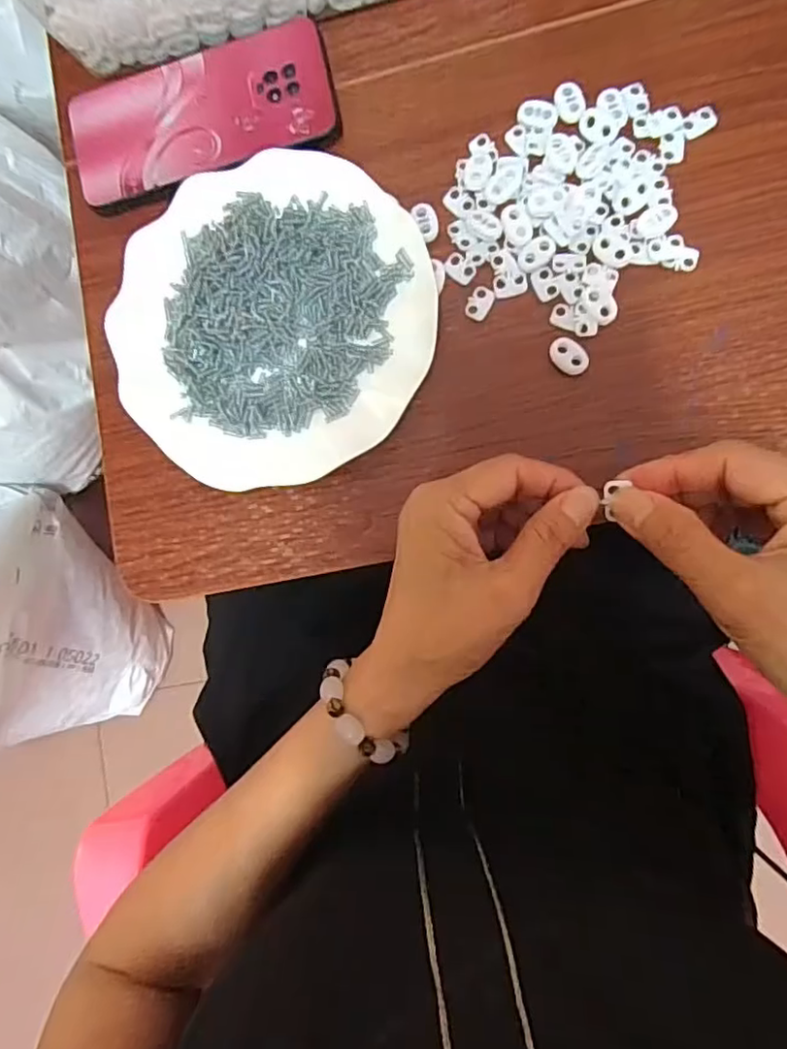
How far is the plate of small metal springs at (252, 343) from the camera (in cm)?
34.1
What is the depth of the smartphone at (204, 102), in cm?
36.4
